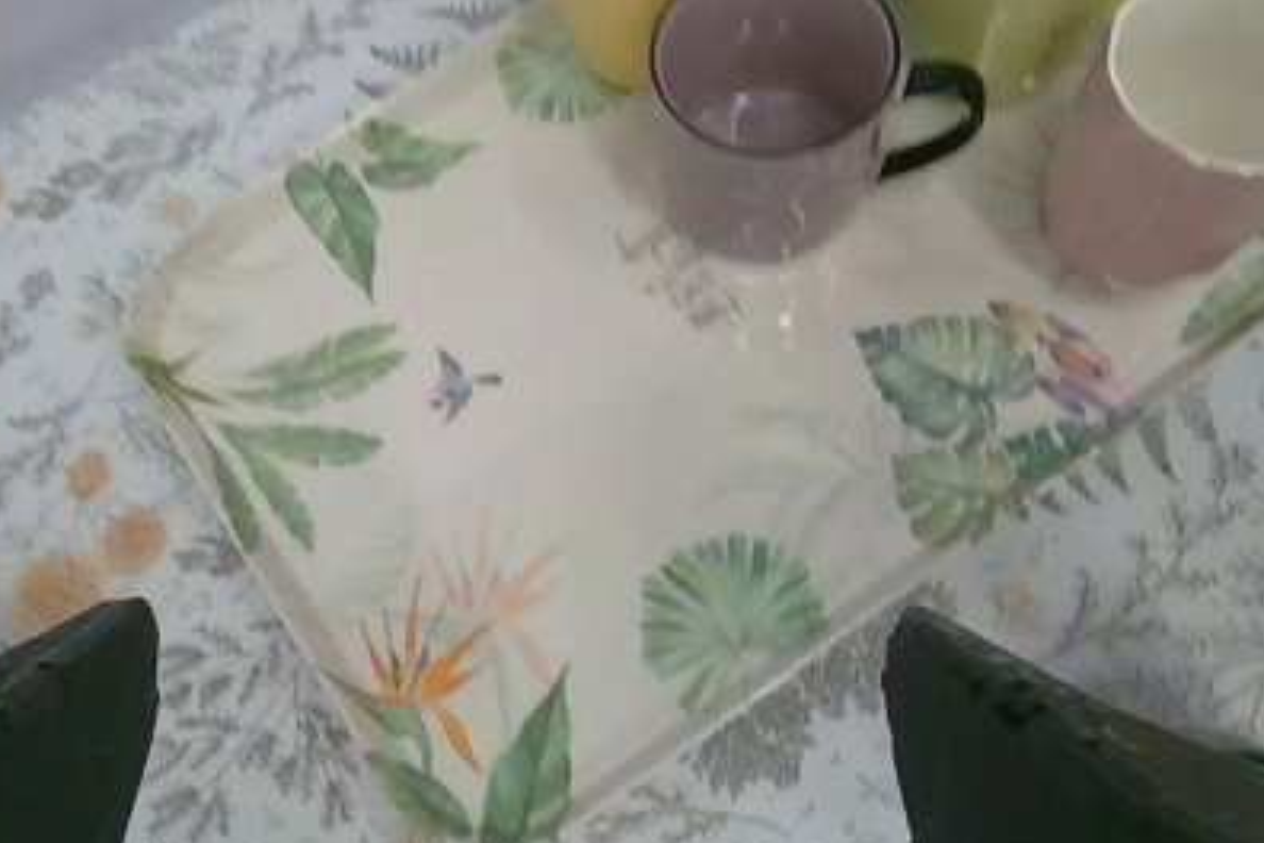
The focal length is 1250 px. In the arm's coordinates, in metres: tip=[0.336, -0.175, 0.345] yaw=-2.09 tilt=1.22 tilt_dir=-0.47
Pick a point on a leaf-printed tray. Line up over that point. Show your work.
Leaf-printed tray: at (563, 477)
Where the gripper would land: (640, 828)
Offset right in the image ≈ -0.028 m
Offset up in the image ≈ 0.136 m
Image right, in the arm's axes = (cos(yaw), sin(yaw)) = (cos(-2.09), sin(-2.09)) = (-0.496, -0.868)
Image up, in the arm's axes = (-sin(yaw), cos(yaw)) = (0.868, -0.496)
Move = offset right × image right + offset up × image up = -0.028 × (-0.496, -0.868) + 0.136 × (0.868, -0.496) = (0.132, -0.043) m
New position = tip + move = (0.336, -0.175) + (0.132, -0.043) = (0.468, -0.218) m
Distance to move = √(0.132² + (-0.043)²) = 0.139 m
Already lined up (within 0.02 m)? 0.139 ≥ 0.02, so no
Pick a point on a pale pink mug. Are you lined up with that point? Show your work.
Pale pink mug: at (1243, 71)
Where the gripper would land: (640, 828)
Offset right in the image ≈ 0.218 m
Offset up in the image ≈ 0.245 m
Image right, in the arm's axes = (cos(yaw), sin(yaw)) = (cos(-2.09), sin(-2.09)) = (-0.496, -0.868)
Image up, in the arm's axes = (-sin(yaw), cos(yaw)) = (0.868, -0.496)
Move = offset right × image right + offset up × image up = 0.218 × (-0.496, -0.868) + 0.245 × (0.868, -0.496) = (0.105, -0.311) m
New position = tip + move = (0.336, -0.175) + (0.105, -0.311) = (0.441, -0.486) m
Distance to move = √(0.105² + (-0.311)²) = 0.328 m
Lined up (within 0.02 m)? 0.328 ≥ 0.02, so no
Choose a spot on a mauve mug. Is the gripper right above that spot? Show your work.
Mauve mug: at (783, 71)
Where the gripper would land: (640, 828)
Offset right in the image ≈ 0.067 m
Offset up in the image ≈ 0.298 m
Image right, in the arm's axes = (cos(yaw), sin(yaw)) = (cos(-2.09), sin(-2.09)) = (-0.496, -0.868)
Image up, in the arm's axes = (-sin(yaw), cos(yaw)) = (0.868, -0.496)
Move = offset right × image right + offset up × image up = 0.067 × (-0.496, -0.868) + 0.298 × (0.868, -0.496) = (0.225, -0.206) m
New position = tip + move = (0.336, -0.175) + (0.225, -0.206) = (0.561, -0.381) m
Distance to move = √(0.225² + (-0.206)²) = 0.305 m
Lined up (within 0.02 m)? 0.305 ≥ 0.02, so no
